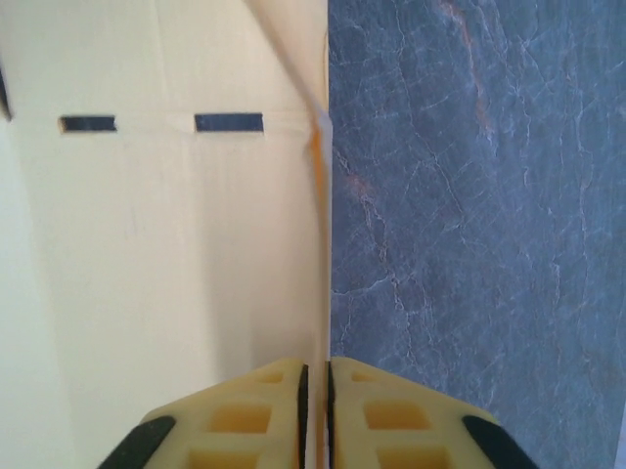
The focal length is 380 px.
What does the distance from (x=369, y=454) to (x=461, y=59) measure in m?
0.23

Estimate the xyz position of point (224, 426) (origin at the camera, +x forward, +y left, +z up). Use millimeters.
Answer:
(70, 17, -36)

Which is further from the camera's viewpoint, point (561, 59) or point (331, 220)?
point (561, 59)

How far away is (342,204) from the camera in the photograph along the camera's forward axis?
210 millimetres

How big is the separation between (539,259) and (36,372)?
322mm

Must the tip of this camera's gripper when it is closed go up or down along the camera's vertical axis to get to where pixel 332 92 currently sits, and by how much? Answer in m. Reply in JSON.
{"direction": "up", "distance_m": 0.106}

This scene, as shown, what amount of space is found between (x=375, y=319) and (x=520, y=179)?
0.15 m

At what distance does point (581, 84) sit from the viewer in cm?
27.8

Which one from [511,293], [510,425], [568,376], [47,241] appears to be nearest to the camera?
[47,241]

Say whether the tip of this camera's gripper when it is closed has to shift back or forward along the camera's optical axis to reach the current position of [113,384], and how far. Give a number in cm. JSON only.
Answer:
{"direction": "forward", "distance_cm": 5.3}

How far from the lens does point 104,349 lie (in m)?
0.14

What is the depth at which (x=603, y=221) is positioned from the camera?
1.078 ft

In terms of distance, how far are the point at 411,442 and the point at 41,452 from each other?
0.535 ft

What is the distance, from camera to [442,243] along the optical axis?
24.9cm

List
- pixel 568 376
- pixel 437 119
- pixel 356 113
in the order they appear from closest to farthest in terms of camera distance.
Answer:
pixel 356 113 → pixel 437 119 → pixel 568 376

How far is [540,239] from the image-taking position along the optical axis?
11.59 inches

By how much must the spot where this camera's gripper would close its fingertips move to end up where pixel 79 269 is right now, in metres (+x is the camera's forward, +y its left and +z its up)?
(0.039, 0.083, 0.022)

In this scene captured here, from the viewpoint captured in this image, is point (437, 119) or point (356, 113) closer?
point (356, 113)

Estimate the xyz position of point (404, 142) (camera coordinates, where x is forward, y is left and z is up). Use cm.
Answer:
(21.9, -5.0, 5.1)

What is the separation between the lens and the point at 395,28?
202mm

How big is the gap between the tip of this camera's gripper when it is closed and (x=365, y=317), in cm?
14.4

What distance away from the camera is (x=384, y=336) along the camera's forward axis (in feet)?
0.80

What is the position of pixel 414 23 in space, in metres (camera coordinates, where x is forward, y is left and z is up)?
(0.206, -0.053, 0.113)

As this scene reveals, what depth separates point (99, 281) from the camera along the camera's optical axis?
0.14 m

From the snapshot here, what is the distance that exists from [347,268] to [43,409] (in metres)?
0.15

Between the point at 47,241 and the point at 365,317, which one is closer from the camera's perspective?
the point at 47,241

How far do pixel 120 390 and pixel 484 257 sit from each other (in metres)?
0.23
